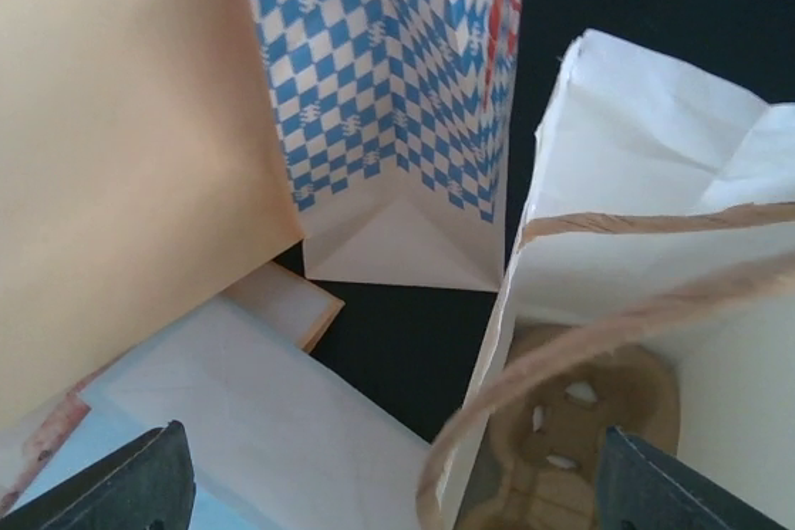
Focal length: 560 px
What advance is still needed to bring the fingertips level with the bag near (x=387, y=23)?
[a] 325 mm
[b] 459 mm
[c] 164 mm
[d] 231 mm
d
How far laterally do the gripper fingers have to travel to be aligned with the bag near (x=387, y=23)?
6 mm left
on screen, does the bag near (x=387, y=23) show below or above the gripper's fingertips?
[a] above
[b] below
a
